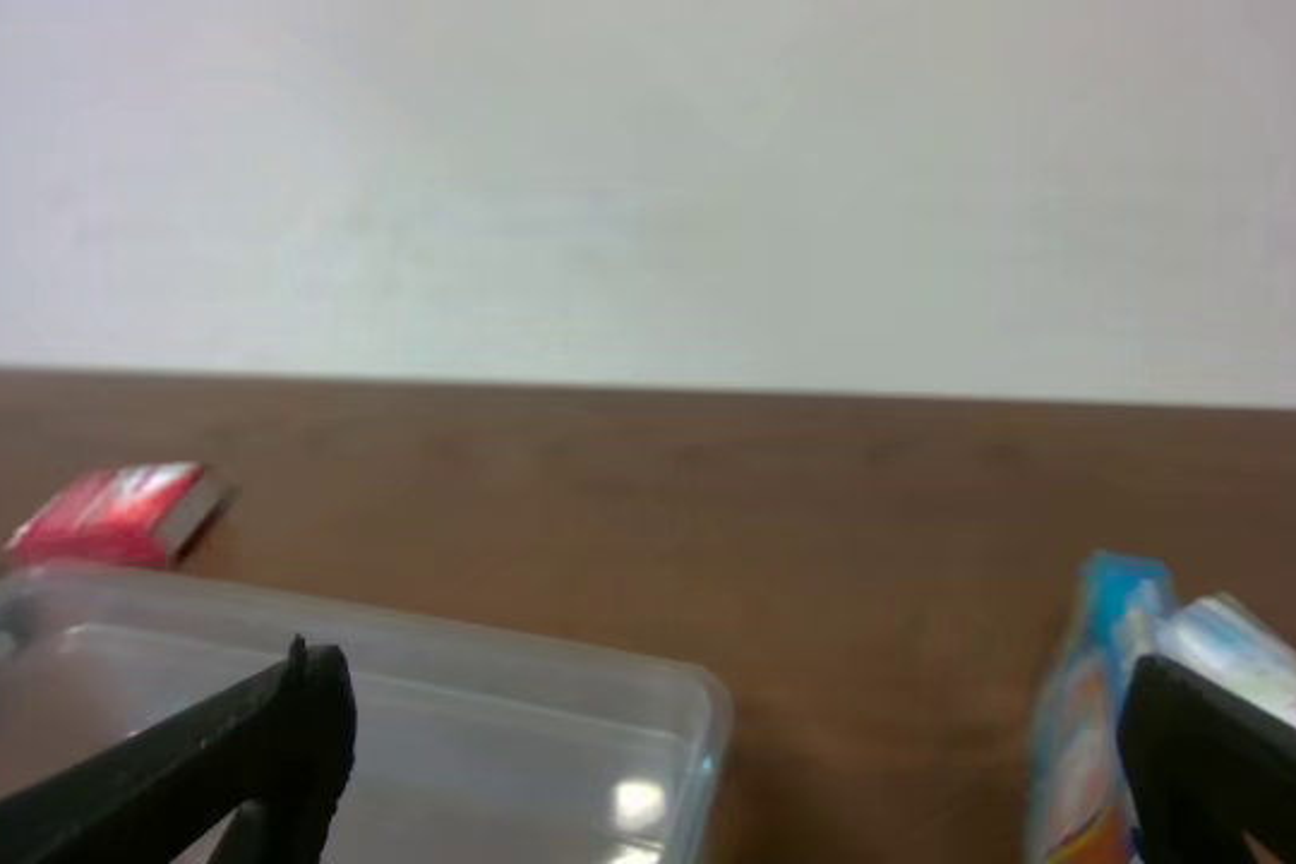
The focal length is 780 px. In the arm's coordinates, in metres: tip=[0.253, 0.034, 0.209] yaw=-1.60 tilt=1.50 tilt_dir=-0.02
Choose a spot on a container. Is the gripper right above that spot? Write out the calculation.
Container: pixel (541, 742)
Going straight down, the gripper lands: below the image
Offset right in the image ≈ -0.090 m
Offset up in the image ≈ 0.135 m
Image right, in the arm's axes = (cos(yaw), sin(yaw)) = (cos(-1.60), sin(-1.60)) = (-0.029, -1.000)
Image up, in the arm's axes = (-sin(yaw), cos(yaw)) = (1.000, -0.029)
Move = offset right * image right + offset up * image up = -0.090 * (-0.029, -1.000) + 0.135 * (1.000, -0.029) = (0.138, 0.086) m
New position = tip + move = (0.253, 0.034) + (0.138, 0.086) = (0.391, 0.120) m
Distance to move = sqrt(0.138^2 + 0.086^2) = 0.163 m
Lined up (within 0.02 m)? 0.163 >= 0.02, so no
